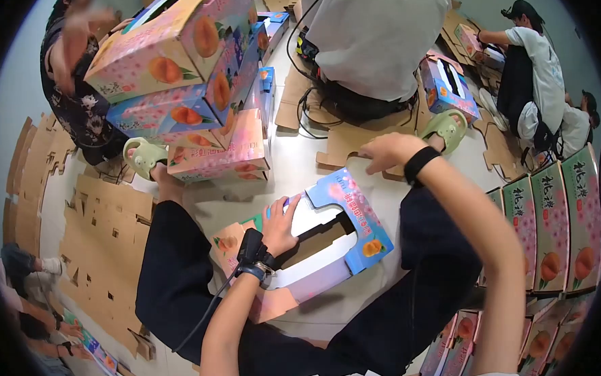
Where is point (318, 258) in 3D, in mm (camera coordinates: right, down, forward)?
(41, 164, 462)

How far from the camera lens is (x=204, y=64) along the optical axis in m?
0.224

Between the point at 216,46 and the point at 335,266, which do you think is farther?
the point at 335,266

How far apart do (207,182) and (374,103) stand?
1.918 feet

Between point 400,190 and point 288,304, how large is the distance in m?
0.465

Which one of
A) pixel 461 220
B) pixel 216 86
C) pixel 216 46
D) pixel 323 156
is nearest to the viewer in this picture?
pixel 461 220

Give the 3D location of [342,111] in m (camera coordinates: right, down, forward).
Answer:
(0.139, -0.253, 0.649)

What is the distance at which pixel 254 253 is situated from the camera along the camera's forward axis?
0.371 metres

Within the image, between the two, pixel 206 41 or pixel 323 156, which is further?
pixel 323 156

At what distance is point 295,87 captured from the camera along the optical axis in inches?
27.73

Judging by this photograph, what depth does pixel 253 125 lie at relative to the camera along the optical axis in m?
0.449

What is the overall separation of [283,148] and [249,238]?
35.4 centimetres

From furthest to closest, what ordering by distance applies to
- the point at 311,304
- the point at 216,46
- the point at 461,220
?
the point at 311,304
the point at 216,46
the point at 461,220

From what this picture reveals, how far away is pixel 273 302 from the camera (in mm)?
424

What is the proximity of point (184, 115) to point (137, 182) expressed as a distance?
0.557 metres

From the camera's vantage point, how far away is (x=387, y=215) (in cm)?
59.0

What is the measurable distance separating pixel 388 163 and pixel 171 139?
44.6 centimetres

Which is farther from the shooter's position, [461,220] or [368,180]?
[368,180]

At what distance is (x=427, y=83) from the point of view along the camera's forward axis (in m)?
0.735

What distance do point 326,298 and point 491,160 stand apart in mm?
941

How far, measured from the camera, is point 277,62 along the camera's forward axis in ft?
2.575

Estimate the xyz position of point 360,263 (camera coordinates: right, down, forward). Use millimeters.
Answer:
(139, 176, 450)

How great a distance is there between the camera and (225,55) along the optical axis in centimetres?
29.1
